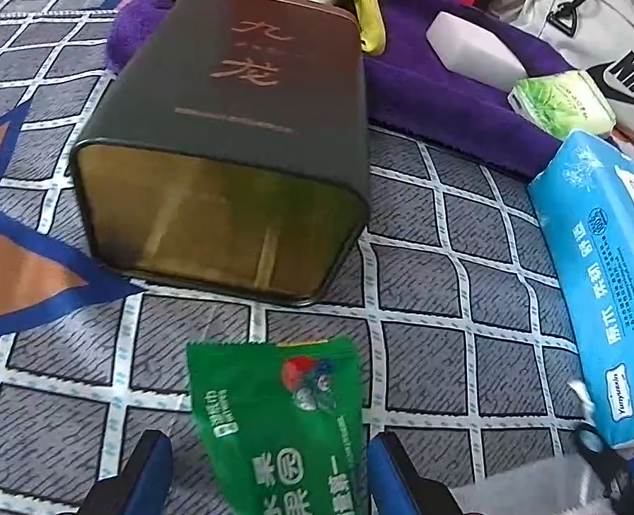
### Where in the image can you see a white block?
<475, 44>

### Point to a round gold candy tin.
no round gold candy tin in this image

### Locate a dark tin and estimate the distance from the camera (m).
<234, 150>, 0.101 m

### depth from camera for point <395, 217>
about 0.197 m

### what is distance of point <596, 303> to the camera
about 0.181 m

